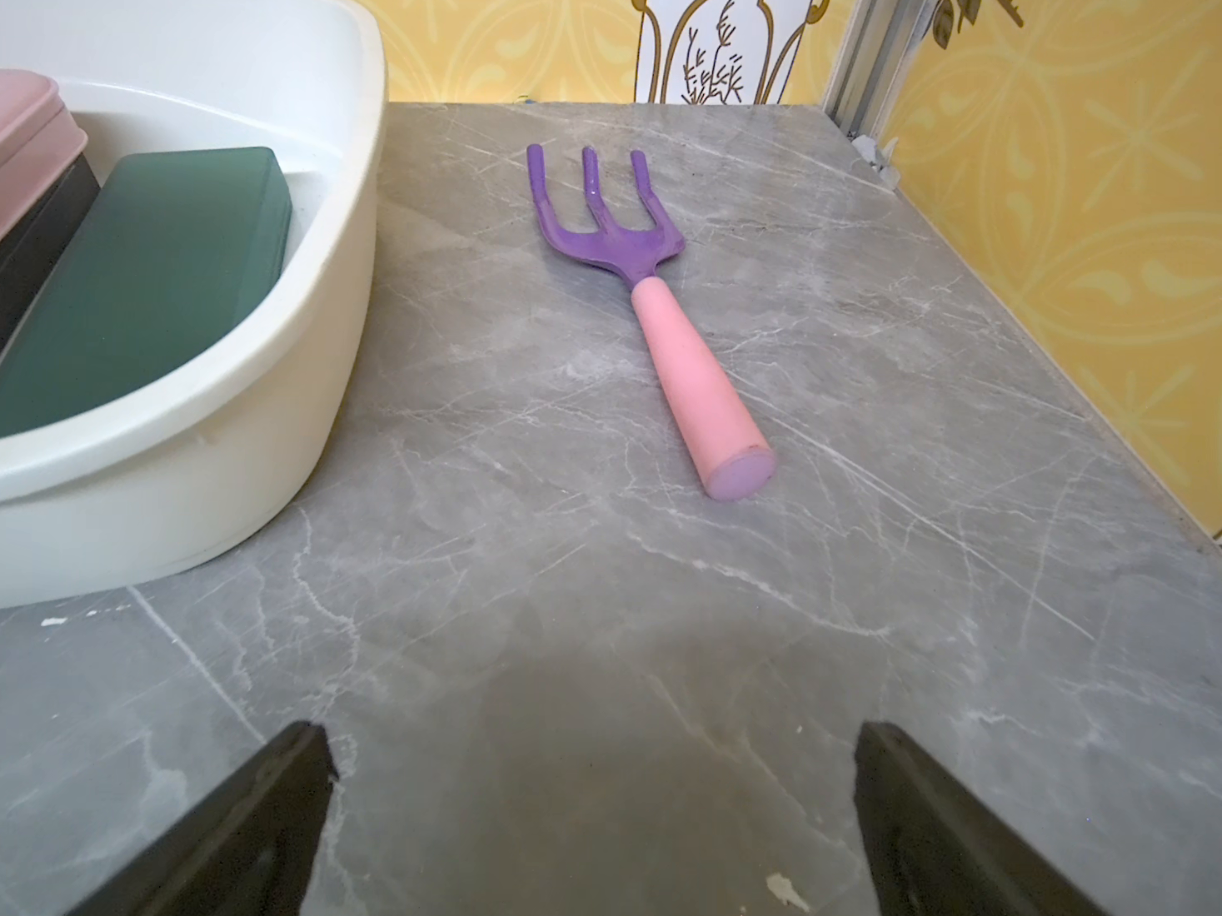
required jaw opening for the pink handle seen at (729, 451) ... 2.3 centimeters
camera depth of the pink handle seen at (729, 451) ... 19.1 centimeters
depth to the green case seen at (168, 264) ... 21.9 centimeters
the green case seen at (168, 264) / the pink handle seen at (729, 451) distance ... 22.3 centimeters
